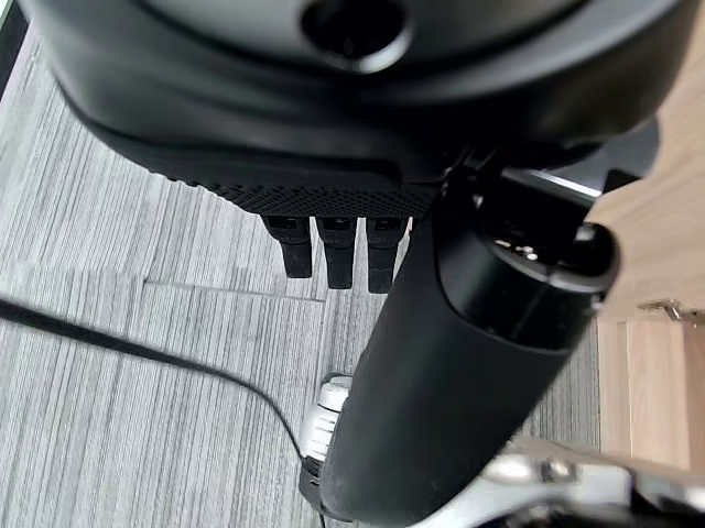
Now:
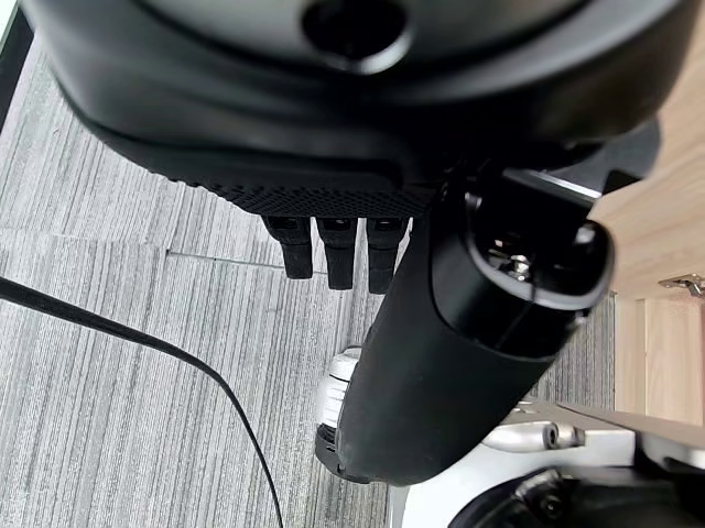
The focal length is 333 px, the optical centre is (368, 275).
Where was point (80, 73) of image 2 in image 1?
on the gripper
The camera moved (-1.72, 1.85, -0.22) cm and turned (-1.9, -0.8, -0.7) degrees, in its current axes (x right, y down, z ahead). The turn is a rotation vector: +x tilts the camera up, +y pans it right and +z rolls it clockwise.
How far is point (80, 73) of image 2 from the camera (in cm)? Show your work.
Same point in image 1: it moves with the camera, so can't triangulate
Depth ~ 4.7 cm
